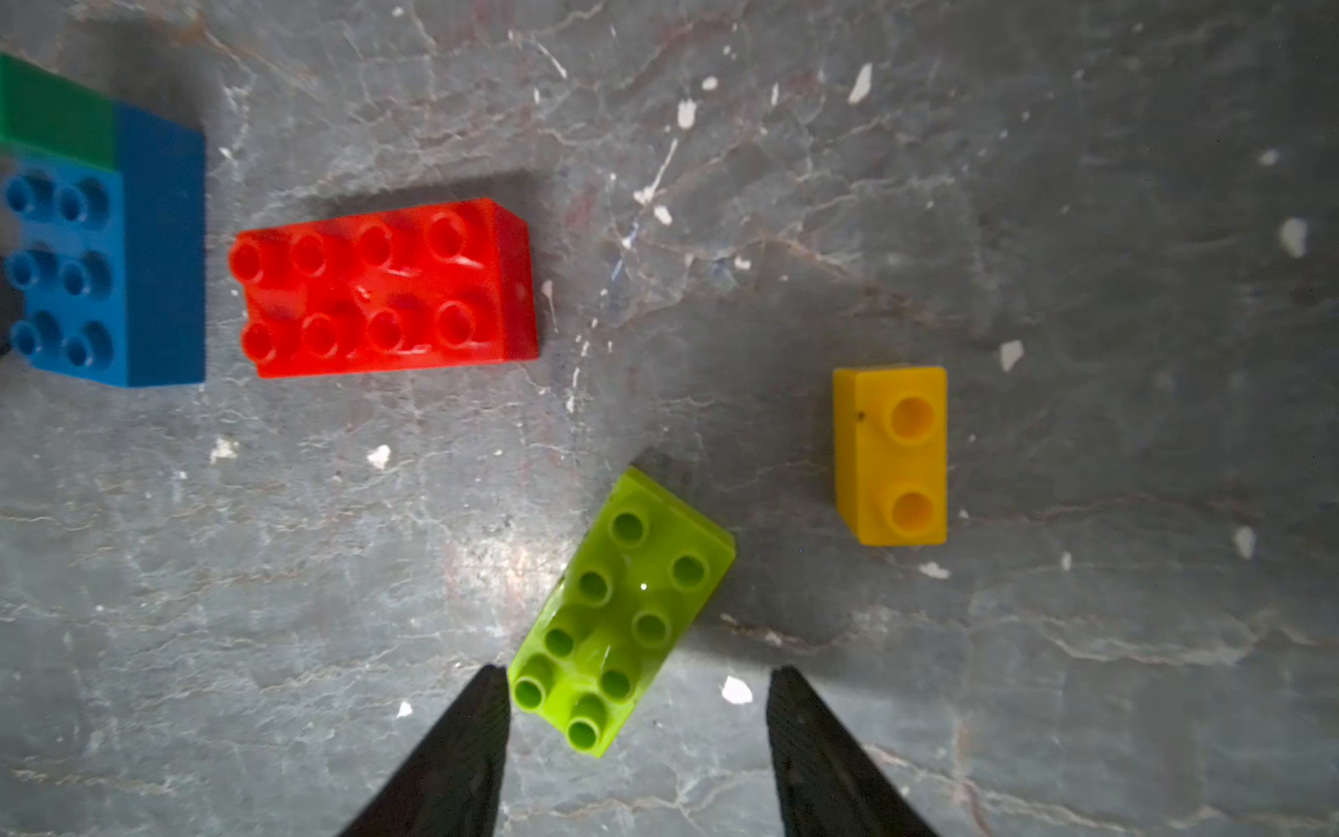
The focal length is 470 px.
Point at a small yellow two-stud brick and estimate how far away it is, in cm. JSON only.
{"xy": [890, 413], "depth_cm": 8.3}
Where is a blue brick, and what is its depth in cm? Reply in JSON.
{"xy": [104, 266], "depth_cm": 11.2}
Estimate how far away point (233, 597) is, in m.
0.141
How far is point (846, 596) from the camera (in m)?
0.109
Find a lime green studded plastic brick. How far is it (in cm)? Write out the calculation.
Position in the image: (653, 559)
Endpoints: (544, 717), (686, 504)
Span in the image = √((686 - 544)² + (717 - 504)²) = 256 px
Actual span ≈ 6.1 cm
Depth = focal length · actual span / span in the image = 470 · 6.1 / 256 = 11.2 cm
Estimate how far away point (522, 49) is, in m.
0.105
